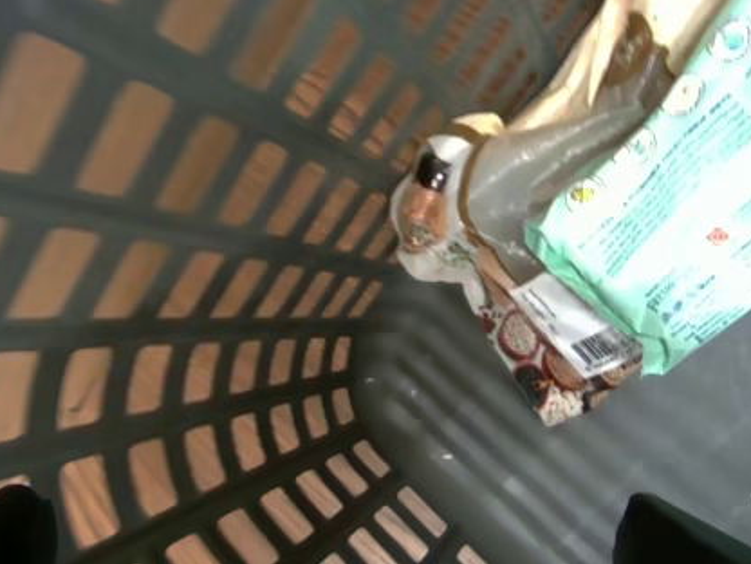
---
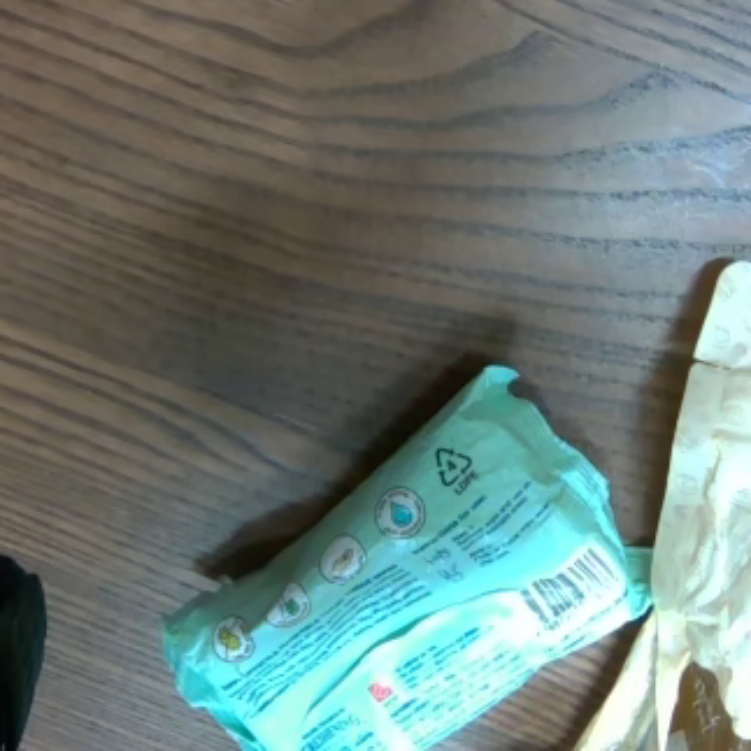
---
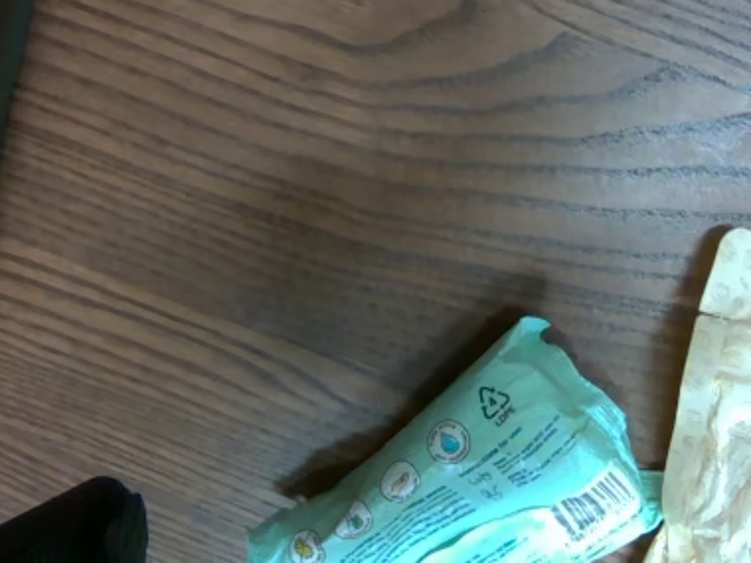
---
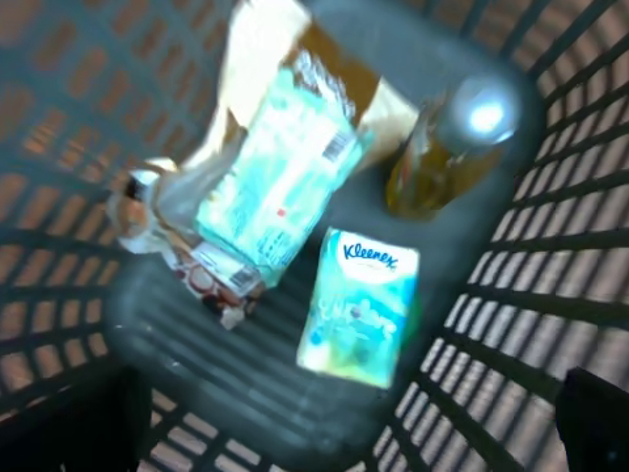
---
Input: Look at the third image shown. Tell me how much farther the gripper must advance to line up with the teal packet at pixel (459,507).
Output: Measured along the approach axis, the fingertips are short of the teal packet at pixel (459,507) by 0.076 m.
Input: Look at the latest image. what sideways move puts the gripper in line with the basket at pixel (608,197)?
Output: In the left-right direction, the basket at pixel (608,197) is displaced from the claw by 0.131 m to the right.
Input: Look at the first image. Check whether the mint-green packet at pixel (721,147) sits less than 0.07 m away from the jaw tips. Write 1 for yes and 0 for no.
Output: 0
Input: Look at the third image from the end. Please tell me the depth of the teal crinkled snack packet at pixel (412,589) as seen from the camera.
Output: The picture puts the teal crinkled snack packet at pixel (412,589) at a depth of 0.193 m.
